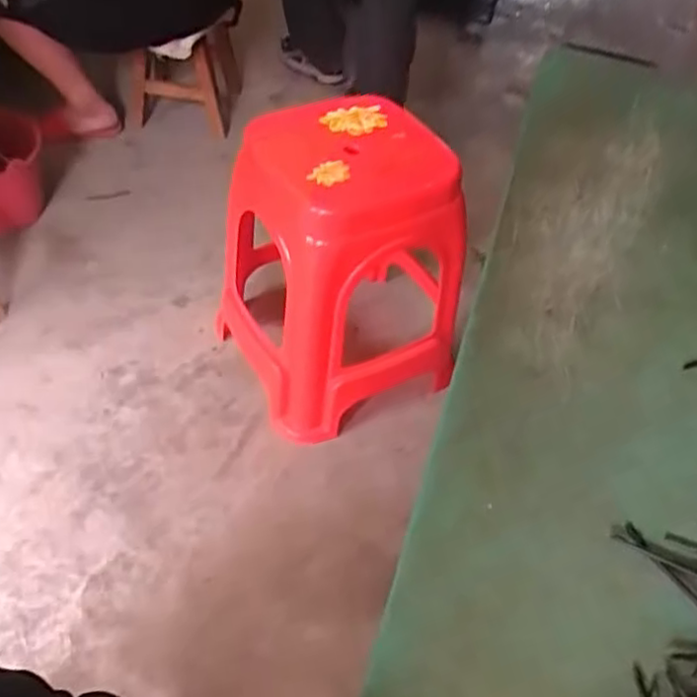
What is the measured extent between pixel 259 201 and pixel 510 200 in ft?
1.494

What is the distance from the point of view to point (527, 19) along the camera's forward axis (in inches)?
92.97

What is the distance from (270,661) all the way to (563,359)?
65.4cm

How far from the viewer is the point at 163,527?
1.142 meters

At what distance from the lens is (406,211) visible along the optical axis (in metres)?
1.009

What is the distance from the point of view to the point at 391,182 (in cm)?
102.4

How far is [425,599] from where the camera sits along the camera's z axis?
494 mm

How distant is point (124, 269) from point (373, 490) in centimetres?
78.0

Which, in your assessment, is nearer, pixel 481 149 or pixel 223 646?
pixel 223 646

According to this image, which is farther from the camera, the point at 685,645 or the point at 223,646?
the point at 223,646

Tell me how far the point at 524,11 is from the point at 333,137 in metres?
1.606

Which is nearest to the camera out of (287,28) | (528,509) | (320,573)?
(528,509)

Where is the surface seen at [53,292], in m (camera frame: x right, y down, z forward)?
(-0.628, -0.119, 1.478)

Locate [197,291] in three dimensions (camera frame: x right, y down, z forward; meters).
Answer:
(-0.322, -0.121, 1.489)

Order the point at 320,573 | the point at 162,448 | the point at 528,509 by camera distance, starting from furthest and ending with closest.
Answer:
1. the point at 162,448
2. the point at 320,573
3. the point at 528,509

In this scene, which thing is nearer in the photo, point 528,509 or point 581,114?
point 528,509

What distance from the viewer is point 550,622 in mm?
499

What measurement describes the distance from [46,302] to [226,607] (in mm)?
773

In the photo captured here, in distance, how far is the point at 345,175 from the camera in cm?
104.3

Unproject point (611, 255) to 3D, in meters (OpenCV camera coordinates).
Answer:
(0.284, -0.101, 0.766)

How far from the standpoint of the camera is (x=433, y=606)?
49.3cm

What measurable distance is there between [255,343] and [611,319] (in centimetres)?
73.1

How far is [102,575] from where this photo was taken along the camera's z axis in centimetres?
108.2
